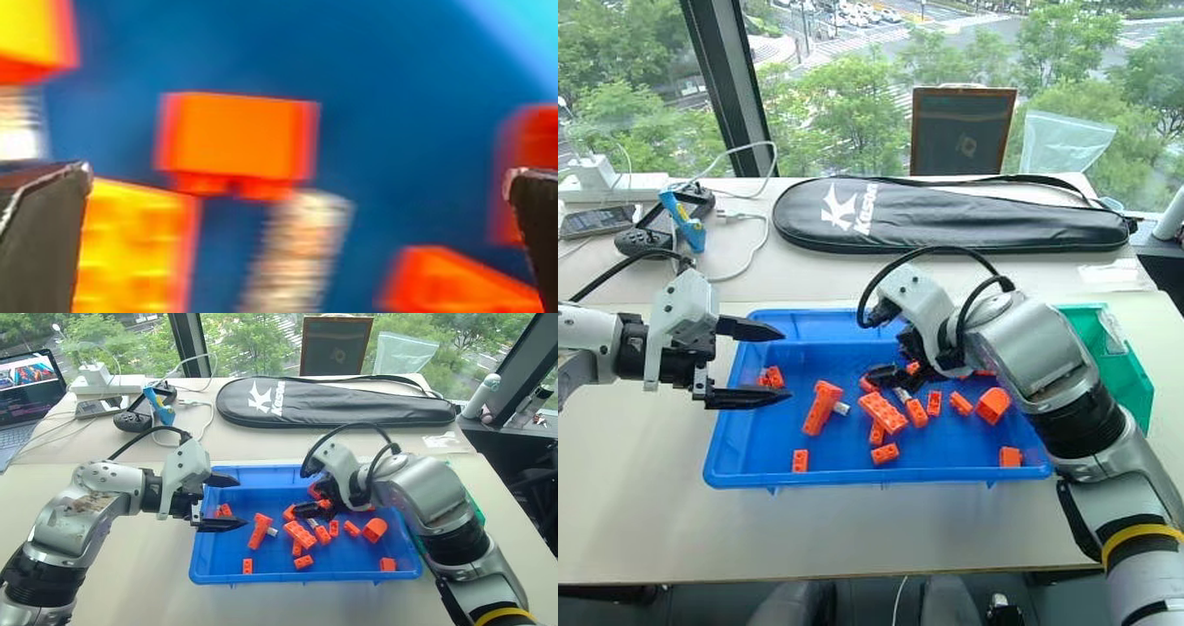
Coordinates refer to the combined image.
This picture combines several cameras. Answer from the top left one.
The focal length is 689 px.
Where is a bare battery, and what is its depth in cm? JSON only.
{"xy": [287, 285], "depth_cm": 14.9}
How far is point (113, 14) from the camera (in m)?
0.162
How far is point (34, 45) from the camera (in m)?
0.152
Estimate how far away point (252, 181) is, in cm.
14.9
